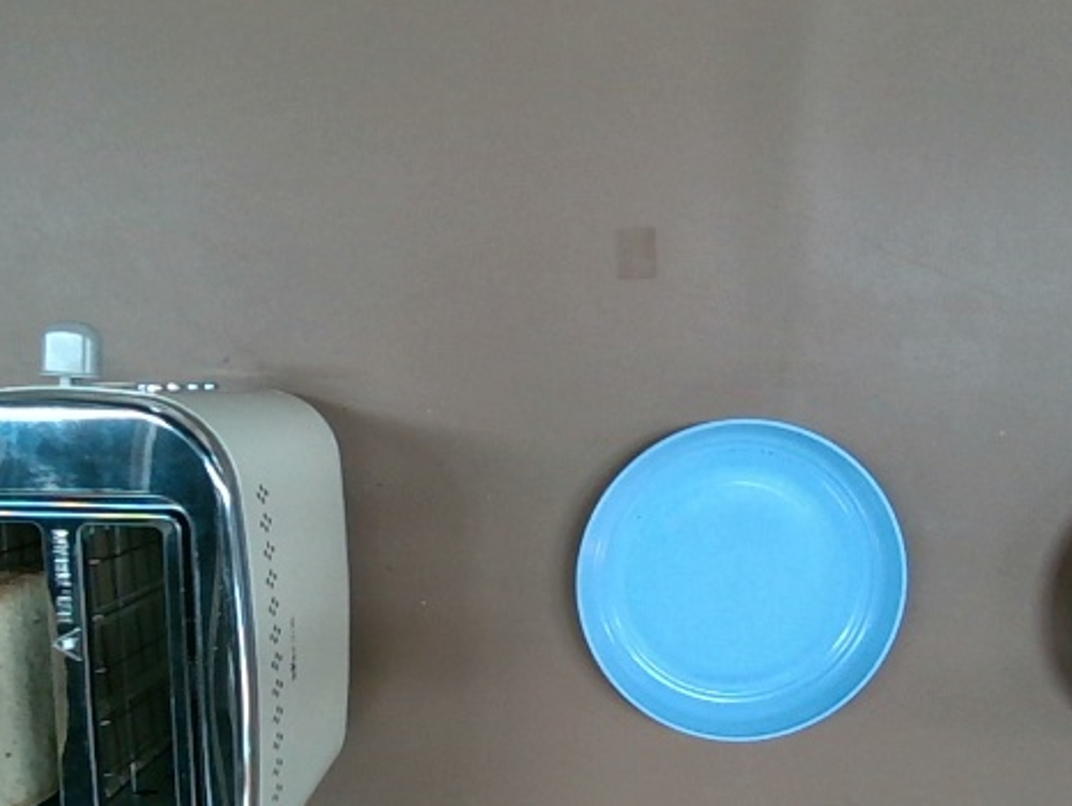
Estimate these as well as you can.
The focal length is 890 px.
Does the width of the blue plate at (744, 549) exceed 10 inches?
(A) No (B) Yes
(A)
Distance between the toaster at (173, 505) and the blue plate at (744, 549) please
(A) 12.8 inches (B) 6.5 inches
(A)
camera to the toaster at (173, 505) distance pls
(A) 14.5 inches (B) 30.6 inches (C) 64.7 inches
(A)
